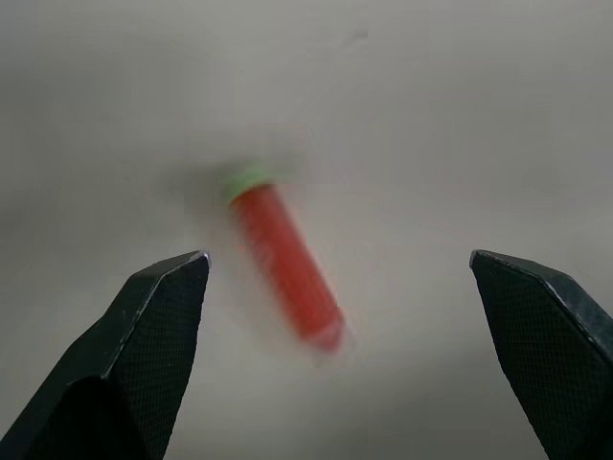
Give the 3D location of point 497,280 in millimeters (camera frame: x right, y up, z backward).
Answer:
(45, -11, -88)

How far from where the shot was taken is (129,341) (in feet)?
0.20

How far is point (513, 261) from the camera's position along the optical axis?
0.09 metres

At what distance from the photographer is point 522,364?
78 millimetres

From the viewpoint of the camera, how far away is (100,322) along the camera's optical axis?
0.07m

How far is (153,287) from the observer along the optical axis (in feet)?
0.23

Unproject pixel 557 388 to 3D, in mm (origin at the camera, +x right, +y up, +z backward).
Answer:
(46, -28, -67)

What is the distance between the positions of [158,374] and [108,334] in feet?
0.04

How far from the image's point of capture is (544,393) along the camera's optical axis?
2.80 inches

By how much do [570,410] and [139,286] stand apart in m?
0.08

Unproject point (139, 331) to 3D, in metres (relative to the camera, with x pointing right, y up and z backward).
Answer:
(-0.028, -0.017, -0.064)

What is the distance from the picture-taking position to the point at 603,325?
6.2 cm

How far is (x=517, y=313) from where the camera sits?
0.261ft

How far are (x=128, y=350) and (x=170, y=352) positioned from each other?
15 mm

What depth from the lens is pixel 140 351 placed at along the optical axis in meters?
0.06

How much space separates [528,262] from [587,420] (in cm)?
3.3

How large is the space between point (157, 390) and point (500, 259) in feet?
0.26
